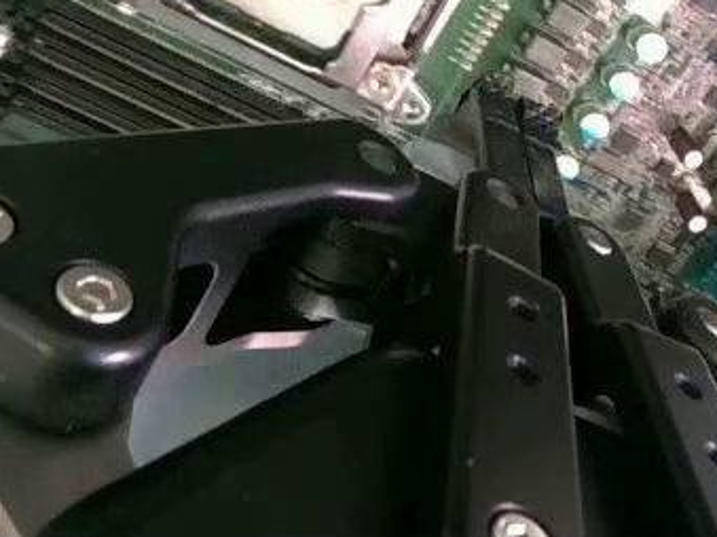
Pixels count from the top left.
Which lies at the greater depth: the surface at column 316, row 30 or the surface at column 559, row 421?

The surface at column 316, row 30.

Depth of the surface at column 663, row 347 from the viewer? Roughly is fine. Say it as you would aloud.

Ten centimetres.

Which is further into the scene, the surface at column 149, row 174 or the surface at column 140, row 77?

The surface at column 140, row 77.

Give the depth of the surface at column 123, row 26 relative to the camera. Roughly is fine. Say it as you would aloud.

Twenty-two centimetres.

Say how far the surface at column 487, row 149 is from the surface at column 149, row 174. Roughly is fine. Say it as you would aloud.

Six centimetres.

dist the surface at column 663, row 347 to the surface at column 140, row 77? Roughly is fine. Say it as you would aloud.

Seventeen centimetres.

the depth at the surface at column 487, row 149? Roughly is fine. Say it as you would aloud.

Thirteen centimetres.

